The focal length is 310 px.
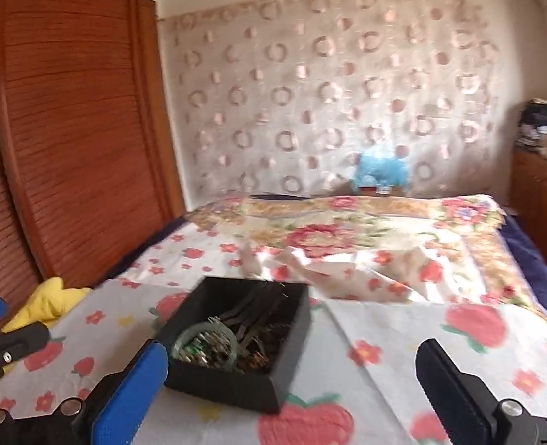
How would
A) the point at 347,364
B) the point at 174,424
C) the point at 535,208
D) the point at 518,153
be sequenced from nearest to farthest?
the point at 174,424 < the point at 347,364 < the point at 535,208 < the point at 518,153

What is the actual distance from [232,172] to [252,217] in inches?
38.96

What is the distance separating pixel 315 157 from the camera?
81.66 inches

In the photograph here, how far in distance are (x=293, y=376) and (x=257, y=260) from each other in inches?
28.54

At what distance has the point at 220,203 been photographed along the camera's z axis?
1.520m

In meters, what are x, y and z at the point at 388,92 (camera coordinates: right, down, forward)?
(0.727, -0.873, 1.773)

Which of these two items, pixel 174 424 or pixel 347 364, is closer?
pixel 174 424

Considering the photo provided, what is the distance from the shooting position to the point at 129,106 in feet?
3.742

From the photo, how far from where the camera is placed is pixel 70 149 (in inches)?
33.76

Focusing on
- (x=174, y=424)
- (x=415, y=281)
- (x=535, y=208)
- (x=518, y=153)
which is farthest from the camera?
(x=518, y=153)

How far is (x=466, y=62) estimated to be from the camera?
1485mm

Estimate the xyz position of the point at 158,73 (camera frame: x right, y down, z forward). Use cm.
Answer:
(-87.7, -114.9, 201.6)

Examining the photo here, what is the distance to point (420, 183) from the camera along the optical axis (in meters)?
1.904

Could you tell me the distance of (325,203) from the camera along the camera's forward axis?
1418 mm

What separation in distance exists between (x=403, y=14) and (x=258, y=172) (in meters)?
1.542

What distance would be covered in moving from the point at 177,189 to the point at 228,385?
2.280 metres

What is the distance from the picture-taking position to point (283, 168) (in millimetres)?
2170

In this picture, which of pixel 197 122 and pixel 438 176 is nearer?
pixel 438 176

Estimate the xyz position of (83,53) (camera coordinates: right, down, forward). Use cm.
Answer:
(-70.7, -64.8, 84.6)

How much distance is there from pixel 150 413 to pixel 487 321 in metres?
0.375

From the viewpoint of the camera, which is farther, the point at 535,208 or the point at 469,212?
the point at 535,208

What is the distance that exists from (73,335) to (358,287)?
65.8cm

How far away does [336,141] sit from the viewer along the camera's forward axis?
6.573 ft
